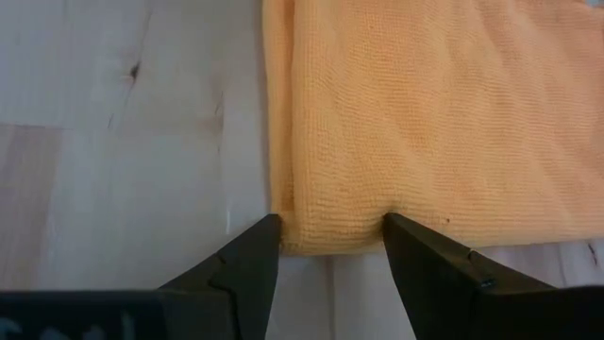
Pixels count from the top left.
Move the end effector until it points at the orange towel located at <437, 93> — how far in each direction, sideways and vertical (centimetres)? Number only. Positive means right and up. 5.2, 4.0
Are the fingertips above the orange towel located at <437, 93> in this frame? no
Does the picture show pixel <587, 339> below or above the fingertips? below
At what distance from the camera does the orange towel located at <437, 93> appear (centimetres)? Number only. 14.2
